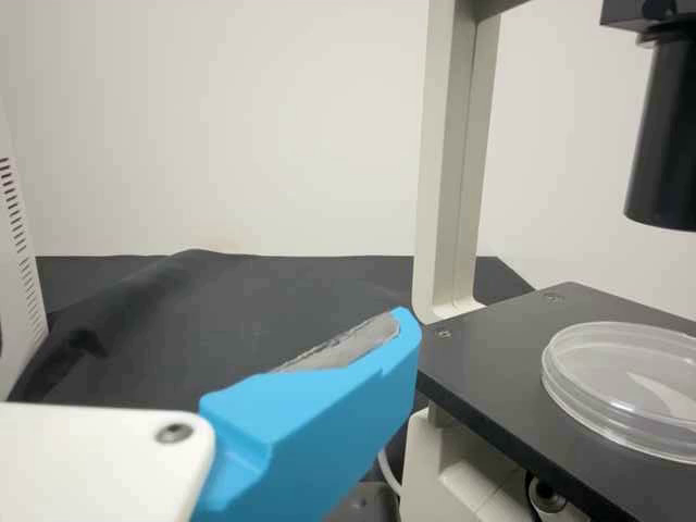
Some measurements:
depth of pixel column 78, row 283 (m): 0.75
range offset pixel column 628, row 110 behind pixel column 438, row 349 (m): 0.48
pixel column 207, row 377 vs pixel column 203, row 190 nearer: pixel column 207, row 377
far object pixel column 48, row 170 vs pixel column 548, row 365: pixel column 48, row 170
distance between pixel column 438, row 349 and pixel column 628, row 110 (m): 0.67
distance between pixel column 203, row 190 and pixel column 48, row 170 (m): 0.26
